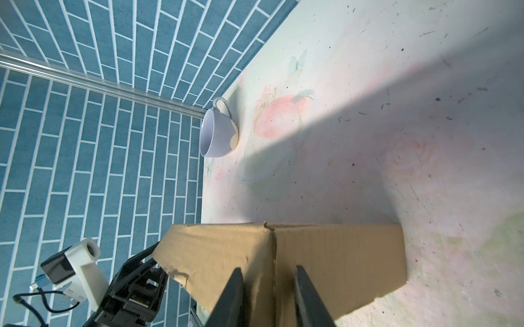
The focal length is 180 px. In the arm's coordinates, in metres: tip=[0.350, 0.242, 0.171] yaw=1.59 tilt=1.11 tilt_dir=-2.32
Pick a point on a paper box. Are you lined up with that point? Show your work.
Paper box: pixel (352, 258)
Going straight down, the gripper lands at: (394, 245)
Error right in the picture ≈ 0.010 m, ignoring height (the point only appears left of the landing spot because of the viewpoint)
Error up in the picture ≈ 0.002 m
Picture right, in the arm's axes = (cos(yaw), sin(yaw)) = (cos(1.59), sin(1.59)) = (-0.019, 1.000)
Picture up, in the arm's axes = (-sin(yaw), cos(yaw)) = (-1.000, -0.019)
Move = error right × picture right + error up × picture up = 0.010 × (-0.019, 1.000) + 0.002 × (-1.000, -0.019) = (-0.002, 0.010) m
New position = tip + move = (0.350, 0.242) + (-0.002, 0.010) = (0.348, 0.252) m
Length of the move = √((-0.002)² + 0.010²) = 0.010 m
Lined up (within 0.02 m)? 0.010 < 0.02, so yes
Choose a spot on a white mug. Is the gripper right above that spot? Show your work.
White mug: pixel (219, 131)
Going straight down, the gripper lands at: (394, 245)
Error right in the picture ≈ -0.331 m
Error up in the picture ≈ 0.208 m
Picture right, in the arm's axes = (cos(yaw), sin(yaw)) = (cos(1.59), sin(1.59)) = (-0.019, 1.000)
Picture up, in the arm's axes = (-sin(yaw), cos(yaw)) = (-1.000, -0.019)
Move = error right × picture right + error up × picture up = -0.331 × (-0.019, 1.000) + 0.208 × (-1.000, -0.019) = (-0.202, -0.335) m
New position = tip + move = (0.350, 0.242) + (-0.202, -0.335) = (0.148, -0.093) m
Length of the move = √((-0.202)² + (-0.335)²) = 0.391 m
Lined up (within 0.02 m)? 0.391 ≥ 0.02, so no
